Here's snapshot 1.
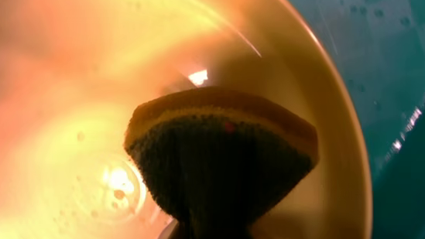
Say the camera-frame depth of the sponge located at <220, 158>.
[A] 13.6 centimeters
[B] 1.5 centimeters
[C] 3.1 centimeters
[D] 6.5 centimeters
[D] 6.5 centimeters
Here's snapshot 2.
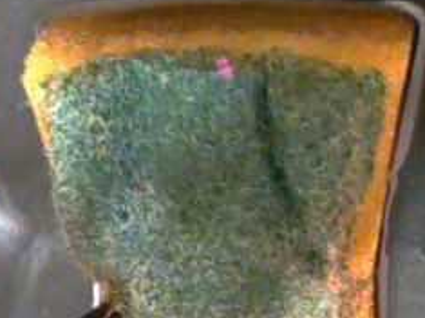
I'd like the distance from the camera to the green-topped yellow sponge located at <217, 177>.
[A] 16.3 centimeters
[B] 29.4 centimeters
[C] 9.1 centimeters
[C] 9.1 centimeters
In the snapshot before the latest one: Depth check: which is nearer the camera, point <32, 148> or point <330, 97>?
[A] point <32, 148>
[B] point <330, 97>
[B] point <330, 97>
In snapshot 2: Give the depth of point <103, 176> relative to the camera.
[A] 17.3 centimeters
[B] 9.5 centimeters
[B] 9.5 centimeters
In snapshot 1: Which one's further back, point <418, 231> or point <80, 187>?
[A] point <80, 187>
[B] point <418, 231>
[A] point <80, 187>
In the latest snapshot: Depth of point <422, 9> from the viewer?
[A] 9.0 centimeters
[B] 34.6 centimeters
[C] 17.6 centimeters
[A] 9.0 centimeters
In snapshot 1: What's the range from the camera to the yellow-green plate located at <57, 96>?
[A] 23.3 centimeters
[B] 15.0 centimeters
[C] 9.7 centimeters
[C] 9.7 centimeters
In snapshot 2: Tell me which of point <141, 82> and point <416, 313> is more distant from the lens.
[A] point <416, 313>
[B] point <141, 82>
[A] point <416, 313>
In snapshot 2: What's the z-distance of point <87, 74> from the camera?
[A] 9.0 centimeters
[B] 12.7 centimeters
[A] 9.0 centimeters
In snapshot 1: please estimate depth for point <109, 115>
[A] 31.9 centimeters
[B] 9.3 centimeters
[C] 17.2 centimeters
[B] 9.3 centimeters
